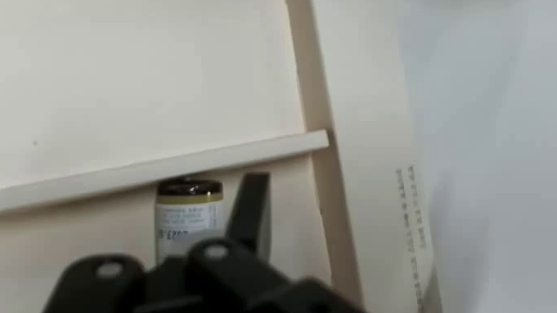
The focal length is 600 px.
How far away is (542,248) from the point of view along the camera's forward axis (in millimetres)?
290

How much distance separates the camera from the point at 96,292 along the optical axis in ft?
0.343

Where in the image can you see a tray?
(359, 62)

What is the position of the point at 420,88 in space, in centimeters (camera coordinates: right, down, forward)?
(6.5, -3.1, 26.7)

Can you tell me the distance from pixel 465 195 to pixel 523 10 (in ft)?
0.313

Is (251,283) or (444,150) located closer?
(251,283)

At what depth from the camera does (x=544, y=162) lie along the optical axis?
0.947 feet

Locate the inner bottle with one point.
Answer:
(187, 221)

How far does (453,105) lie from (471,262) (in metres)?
0.075

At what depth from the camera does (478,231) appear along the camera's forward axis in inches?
10.95

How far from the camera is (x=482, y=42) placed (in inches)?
10.86

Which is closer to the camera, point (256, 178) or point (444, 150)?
point (256, 178)

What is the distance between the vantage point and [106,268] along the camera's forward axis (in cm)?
11.0

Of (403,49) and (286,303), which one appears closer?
(286,303)

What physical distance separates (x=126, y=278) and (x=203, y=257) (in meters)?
0.014

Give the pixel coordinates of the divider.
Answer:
(66, 189)

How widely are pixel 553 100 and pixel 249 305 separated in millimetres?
244

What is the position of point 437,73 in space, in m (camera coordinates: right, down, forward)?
(0.073, -0.038, 0.269)

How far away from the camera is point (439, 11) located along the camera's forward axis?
268 millimetres

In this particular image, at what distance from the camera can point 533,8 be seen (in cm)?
28.4
